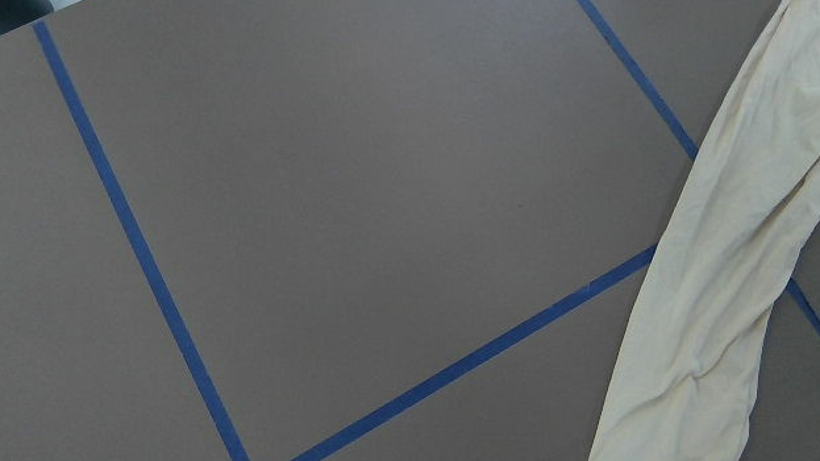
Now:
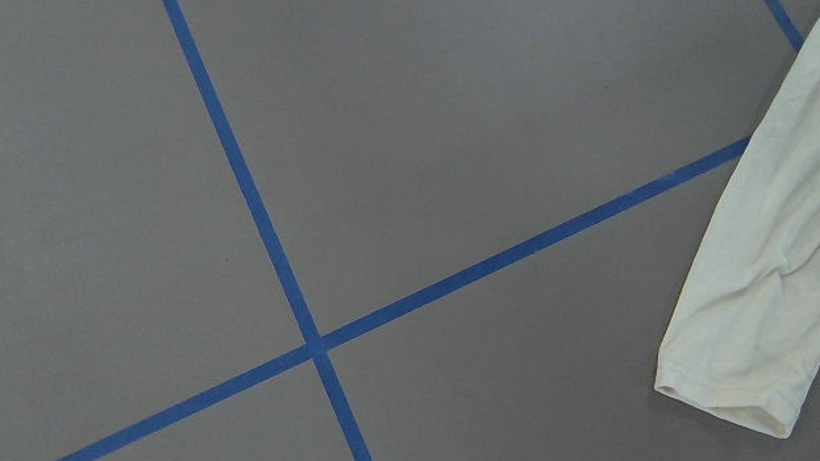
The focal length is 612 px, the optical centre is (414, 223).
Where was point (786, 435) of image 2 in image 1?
out of view
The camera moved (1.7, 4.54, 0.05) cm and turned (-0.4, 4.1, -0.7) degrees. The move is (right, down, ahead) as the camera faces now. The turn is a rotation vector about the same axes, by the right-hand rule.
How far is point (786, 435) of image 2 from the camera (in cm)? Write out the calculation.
Match in image 1: out of view, so can't triangulate
Estimated depth ≈ 37.8 cm
